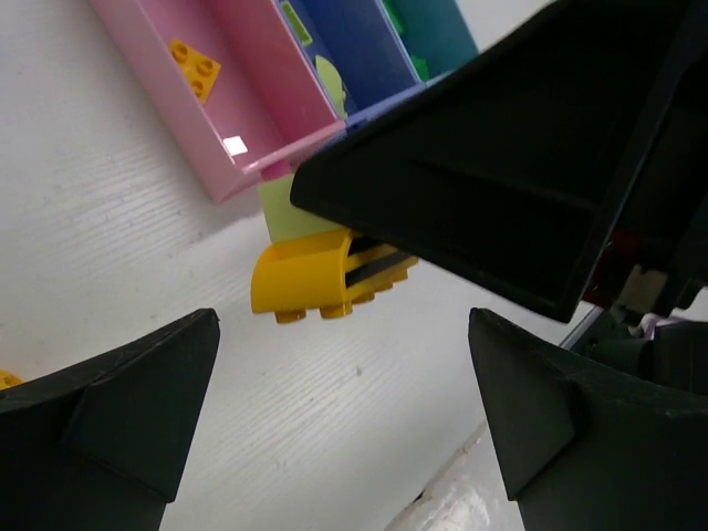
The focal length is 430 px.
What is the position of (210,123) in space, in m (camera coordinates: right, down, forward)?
(-0.076, -0.077, 0.223)

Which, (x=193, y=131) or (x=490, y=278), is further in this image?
(x=193, y=131)

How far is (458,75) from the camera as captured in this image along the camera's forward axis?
0.100 metres

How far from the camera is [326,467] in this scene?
12.27 inches

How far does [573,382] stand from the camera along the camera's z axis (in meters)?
0.082

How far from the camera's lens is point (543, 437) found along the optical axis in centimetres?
9.2

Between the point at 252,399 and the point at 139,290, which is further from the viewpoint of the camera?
the point at 252,399

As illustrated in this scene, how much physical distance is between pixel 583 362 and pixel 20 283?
274 mm

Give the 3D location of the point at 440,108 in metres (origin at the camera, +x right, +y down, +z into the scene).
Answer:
(0.020, -0.040, 0.105)

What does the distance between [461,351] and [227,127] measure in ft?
0.866

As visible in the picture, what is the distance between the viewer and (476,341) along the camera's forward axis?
0.469ft

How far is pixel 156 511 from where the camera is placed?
0.108 meters

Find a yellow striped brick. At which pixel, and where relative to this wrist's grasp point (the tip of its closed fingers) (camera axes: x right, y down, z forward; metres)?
(303, 282), offset (-0.009, -0.013, -0.032)

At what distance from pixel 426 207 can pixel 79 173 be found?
9.30 inches

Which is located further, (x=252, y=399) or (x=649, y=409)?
(x=252, y=399)

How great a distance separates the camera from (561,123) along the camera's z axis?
9.5 centimetres

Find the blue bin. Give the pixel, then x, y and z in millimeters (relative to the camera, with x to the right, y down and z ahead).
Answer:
(354, 44), at (-2, -168, 319)

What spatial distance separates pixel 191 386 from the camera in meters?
0.131

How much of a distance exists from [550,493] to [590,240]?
53mm
